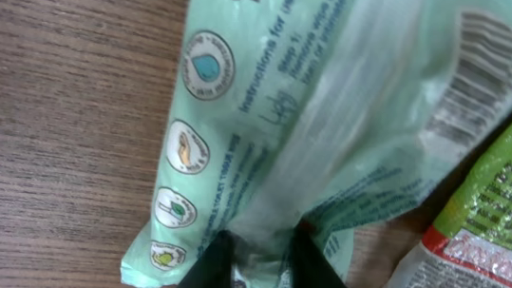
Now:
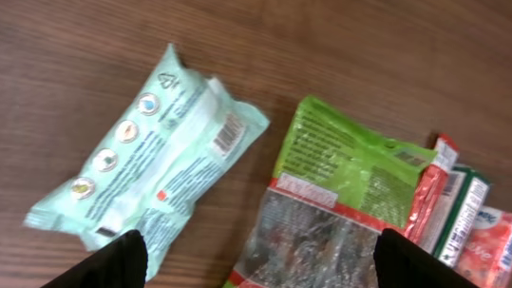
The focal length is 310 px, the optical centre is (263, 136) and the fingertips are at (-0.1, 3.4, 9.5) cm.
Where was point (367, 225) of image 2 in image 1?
out of view
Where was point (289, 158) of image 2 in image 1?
[483, 205]
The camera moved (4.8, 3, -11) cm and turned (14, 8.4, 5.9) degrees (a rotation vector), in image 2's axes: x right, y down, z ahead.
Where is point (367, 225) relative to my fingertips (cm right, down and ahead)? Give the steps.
Match in image 1: out of view, so can't triangulate
Estimated depth ≈ 24.1 cm
Right of the camera = (x - centre x) · depth / focal length = (367 - 263) · 24.1 / 310 = 8.1 cm
Down from the camera = (y - centre y) · depth / focal length = (225 - 136) · 24.1 / 310 = 6.9 cm
From the fingertips = (right, down, depth) - fingertips = (8.1, 6.9, 24.1) - (-0.1, 3.4, 9.5) = (8.2, 3.5, 14.6) cm
Is that point where the fingertips would close? no
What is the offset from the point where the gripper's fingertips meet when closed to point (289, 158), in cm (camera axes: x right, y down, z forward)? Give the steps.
Match in image 1: (483, 205)
Lens distortion: small
Without the rotation = (483, 205) rotated by (-14, -8.4, -5.9) degrees = (443, 259)
Shift in x = 443 - 289 = 154 px
Pixels from centre = 443 - 263 = 180 px
Depth = (focal length · move right - pixels from centre · move ahead) / shift = (310 · 4.8 - 180 · (-11)) / 154 = (1488 - (-1980)) / 154 = 3468 / 154 = 22.5 cm
Right of the camera = (x - centre x) · depth / focal length = (289 - 263) · 22.5 / 310 = 1.9 cm
Down from the camera = (y - centre y) · depth / focal length = (158 - 136) · 22.5 / 310 = 1.6 cm
From the fingertips = (right, down, depth) - fingertips = (1.9, 1.6, 22.5) - (-0.1, 3.4, 9.5) = (2.0, -1.8, 13.0) cm
Is that point where the fingertips would close? no
